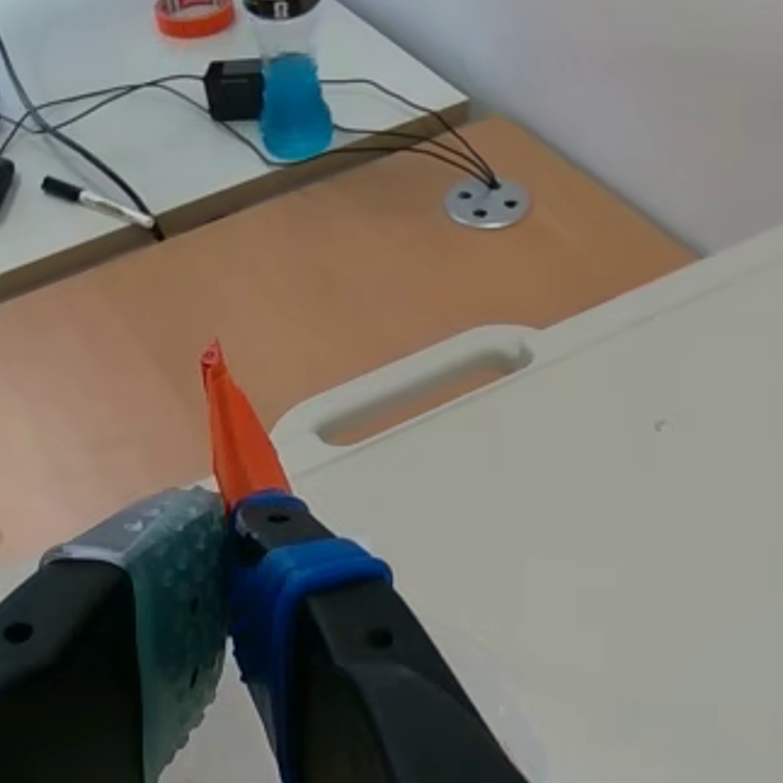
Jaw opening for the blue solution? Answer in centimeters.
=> Approximately 5.7 cm.
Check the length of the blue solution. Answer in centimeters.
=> Approximately 9.1 cm.
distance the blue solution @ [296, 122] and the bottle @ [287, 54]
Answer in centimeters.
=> Approximately 6.0 cm.
